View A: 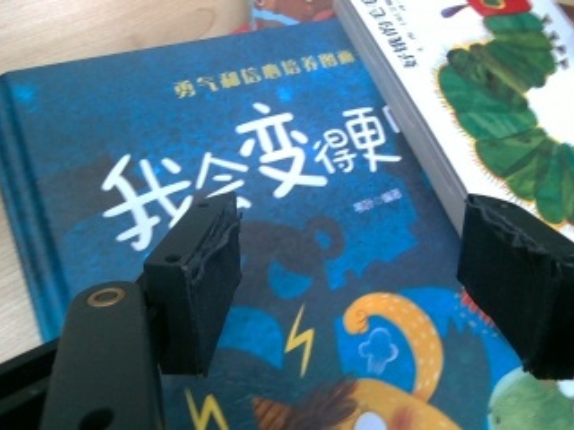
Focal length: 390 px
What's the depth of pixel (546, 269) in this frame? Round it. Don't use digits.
Seven centimetres

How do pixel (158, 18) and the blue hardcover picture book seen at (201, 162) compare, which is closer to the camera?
The blue hardcover picture book seen at (201, 162)

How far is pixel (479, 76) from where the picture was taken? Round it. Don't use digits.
Seventeen centimetres

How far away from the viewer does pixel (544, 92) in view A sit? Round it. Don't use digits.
Eighteen centimetres

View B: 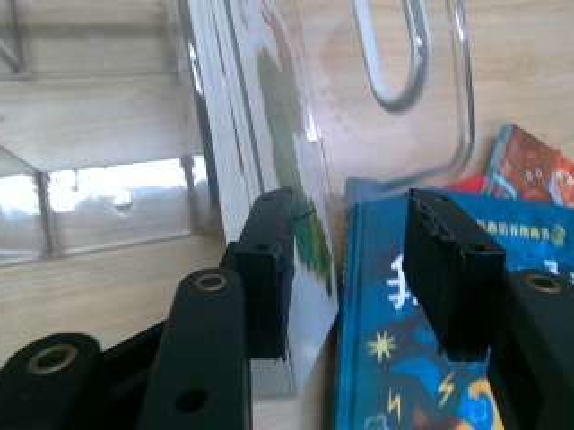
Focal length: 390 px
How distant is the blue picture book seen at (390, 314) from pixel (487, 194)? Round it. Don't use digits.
Twelve centimetres

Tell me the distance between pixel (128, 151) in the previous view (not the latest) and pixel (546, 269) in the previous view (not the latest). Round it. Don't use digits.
Thirteen centimetres

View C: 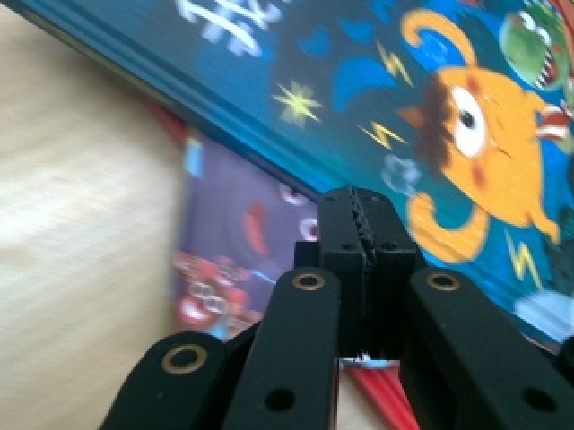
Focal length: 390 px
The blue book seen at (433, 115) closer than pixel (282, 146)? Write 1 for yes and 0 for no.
0

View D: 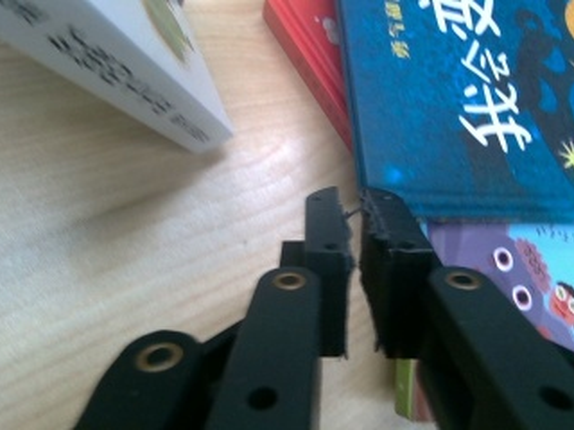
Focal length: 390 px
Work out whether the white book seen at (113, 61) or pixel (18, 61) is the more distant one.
Pixel (18, 61)

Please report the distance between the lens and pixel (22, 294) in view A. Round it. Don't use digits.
Fifteen centimetres

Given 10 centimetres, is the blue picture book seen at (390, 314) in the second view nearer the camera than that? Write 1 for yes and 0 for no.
0

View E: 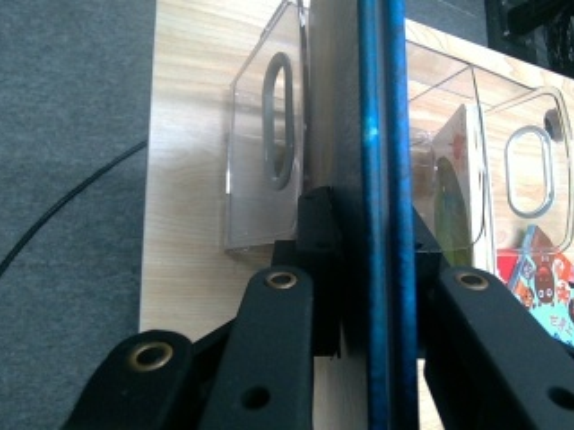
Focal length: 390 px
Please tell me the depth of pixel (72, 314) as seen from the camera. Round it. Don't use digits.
Eighty-five centimetres

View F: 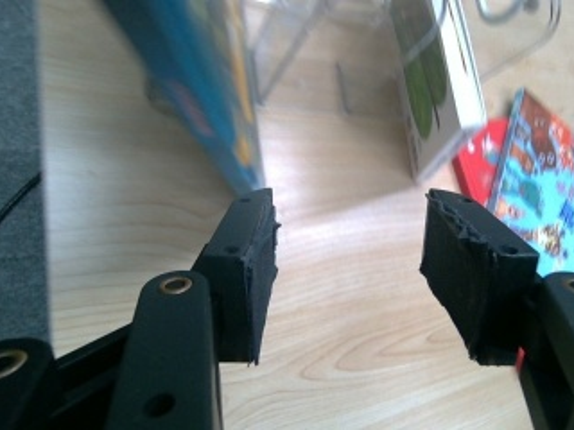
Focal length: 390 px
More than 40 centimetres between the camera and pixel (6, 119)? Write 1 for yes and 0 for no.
1

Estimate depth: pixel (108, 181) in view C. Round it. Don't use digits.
Fourteen centimetres

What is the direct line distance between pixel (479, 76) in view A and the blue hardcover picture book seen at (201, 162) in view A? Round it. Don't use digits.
Thirteen centimetres

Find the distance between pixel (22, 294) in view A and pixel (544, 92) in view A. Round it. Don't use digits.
Twenty-four centimetres

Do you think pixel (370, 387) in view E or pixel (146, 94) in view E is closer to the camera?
Pixel (370, 387) in view E

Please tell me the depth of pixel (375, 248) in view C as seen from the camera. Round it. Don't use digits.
Eight centimetres

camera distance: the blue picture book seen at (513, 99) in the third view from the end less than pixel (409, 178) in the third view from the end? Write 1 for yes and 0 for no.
0

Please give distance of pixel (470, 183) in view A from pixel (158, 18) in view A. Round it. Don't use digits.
Seventeen centimetres

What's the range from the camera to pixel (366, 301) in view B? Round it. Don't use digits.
Twenty-three centimetres

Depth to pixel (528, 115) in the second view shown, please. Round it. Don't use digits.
Thirty-one centimetres

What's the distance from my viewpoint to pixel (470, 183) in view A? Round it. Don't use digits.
Fifteen centimetres

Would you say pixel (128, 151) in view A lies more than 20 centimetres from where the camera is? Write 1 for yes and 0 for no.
0

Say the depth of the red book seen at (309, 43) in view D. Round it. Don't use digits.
Sixteen centimetres

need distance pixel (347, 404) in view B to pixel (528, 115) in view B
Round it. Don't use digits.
Twenty-seven centimetres

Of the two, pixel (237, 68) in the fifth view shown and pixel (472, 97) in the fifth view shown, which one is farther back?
Pixel (237, 68) in the fifth view shown

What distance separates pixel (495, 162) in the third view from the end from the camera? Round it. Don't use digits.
Fourteen centimetres

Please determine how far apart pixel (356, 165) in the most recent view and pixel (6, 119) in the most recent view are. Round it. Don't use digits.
Eighty-two centimetres

